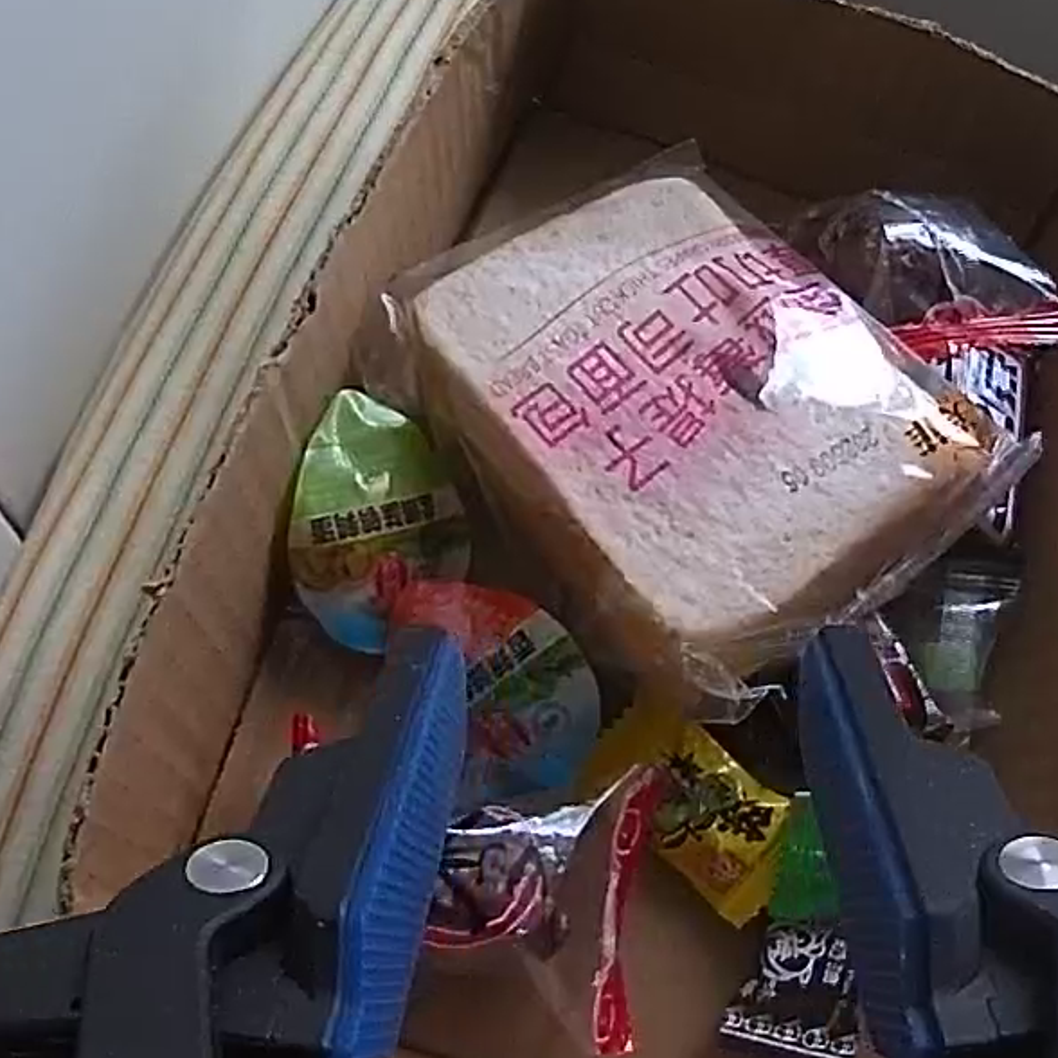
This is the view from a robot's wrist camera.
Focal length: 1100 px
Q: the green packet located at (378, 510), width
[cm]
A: 3.9
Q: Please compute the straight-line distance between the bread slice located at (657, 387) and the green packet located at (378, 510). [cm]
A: 6.0
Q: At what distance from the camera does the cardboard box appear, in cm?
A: 30.2
